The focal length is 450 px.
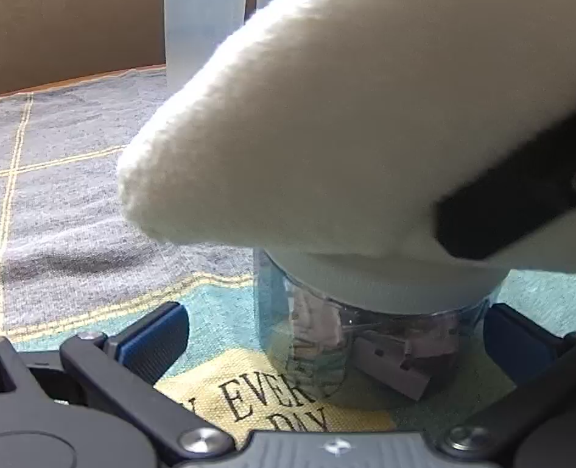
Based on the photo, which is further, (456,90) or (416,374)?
(416,374)

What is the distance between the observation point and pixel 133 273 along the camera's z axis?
0.21 metres

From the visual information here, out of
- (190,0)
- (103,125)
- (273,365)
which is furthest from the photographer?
(103,125)

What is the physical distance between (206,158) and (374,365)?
90 mm

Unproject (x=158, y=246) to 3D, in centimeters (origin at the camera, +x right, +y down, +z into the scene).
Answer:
(-6.8, 0.7, 23.1)

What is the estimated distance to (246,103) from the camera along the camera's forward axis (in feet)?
0.27

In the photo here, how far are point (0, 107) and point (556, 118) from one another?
43.5 cm

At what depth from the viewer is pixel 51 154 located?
30.4 centimetres

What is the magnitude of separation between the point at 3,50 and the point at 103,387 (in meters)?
0.66

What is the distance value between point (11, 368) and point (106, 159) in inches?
9.68

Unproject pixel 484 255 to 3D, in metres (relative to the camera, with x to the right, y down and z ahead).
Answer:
(0.044, 0.005, 0.096)

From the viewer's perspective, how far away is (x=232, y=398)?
16.4 cm

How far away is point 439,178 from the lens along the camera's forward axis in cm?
8.7

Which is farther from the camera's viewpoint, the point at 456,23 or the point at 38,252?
the point at 38,252

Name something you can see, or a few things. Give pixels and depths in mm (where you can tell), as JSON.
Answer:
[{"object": "towel", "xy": [402, 81], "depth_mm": 73}, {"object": "clear round container", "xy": [372, 337]}]

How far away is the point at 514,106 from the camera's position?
0.235ft

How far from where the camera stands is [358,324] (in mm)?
132

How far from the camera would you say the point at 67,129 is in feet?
1.09
